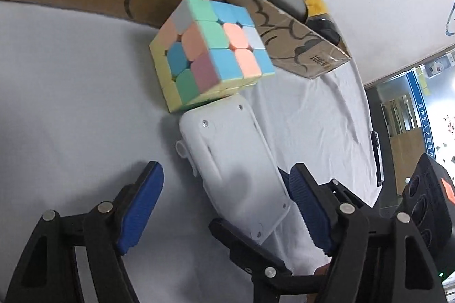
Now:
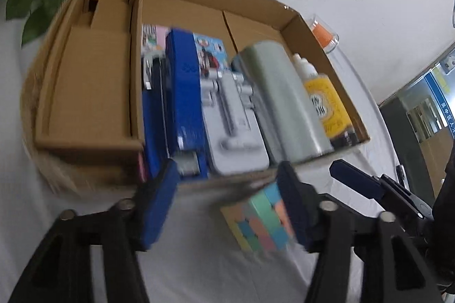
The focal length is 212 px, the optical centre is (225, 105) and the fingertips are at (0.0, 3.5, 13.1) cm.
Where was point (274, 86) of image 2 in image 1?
out of view
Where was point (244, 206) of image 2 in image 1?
[177, 13]
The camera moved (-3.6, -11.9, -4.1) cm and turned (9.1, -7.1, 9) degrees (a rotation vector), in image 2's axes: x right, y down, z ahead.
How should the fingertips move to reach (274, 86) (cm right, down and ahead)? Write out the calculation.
Same point in image 1: out of view, so can't triangulate
Estimated depth ≈ 23.3 cm
Right of the camera = (x - centre x) · depth / focal length = (274 - 225) · 23.3 / 212 = 5.4 cm
Down from the camera = (y - centre y) · depth / focal length = (86 - 105) · 23.3 / 212 = -2.1 cm
Offset = (right, down, depth) - fingertips = (5.4, -2.1, 23.3) - (0.0, 3.5, 13.1) = (5.4, -5.6, 10.2) cm
Between the fingers? no
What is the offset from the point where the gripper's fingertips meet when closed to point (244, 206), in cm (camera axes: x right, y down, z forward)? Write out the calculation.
Same point in image 1: (177, 13)
Lens distortion: too large to triangulate
Estimated depth ≈ 16.6 cm
Right of the camera ≈ 1.6 cm
Down from the camera ≈ 8.7 cm
Offset = (right, down, depth) - fingertips = (1.6, 8.7, 16.6) - (0.0, 3.5, 13.1) = (1.6, 5.2, 3.5) cm
Between the fingers? no
